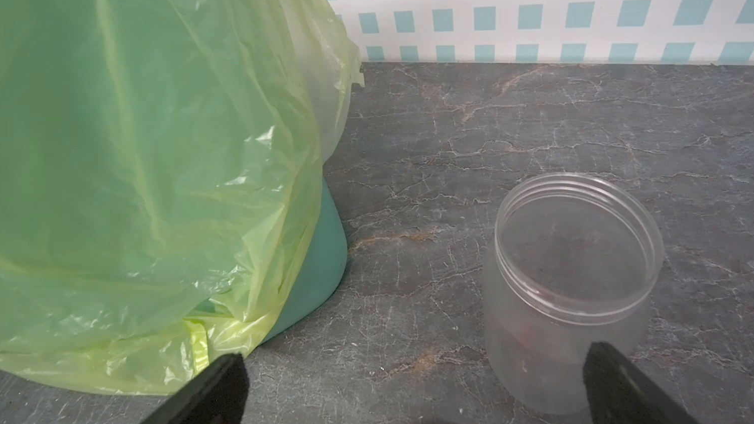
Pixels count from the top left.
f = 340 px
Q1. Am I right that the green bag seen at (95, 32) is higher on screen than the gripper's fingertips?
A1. Yes.

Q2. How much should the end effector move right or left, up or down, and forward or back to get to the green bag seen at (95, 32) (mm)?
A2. 92 mm left / 82 mm up / 43 mm forward.

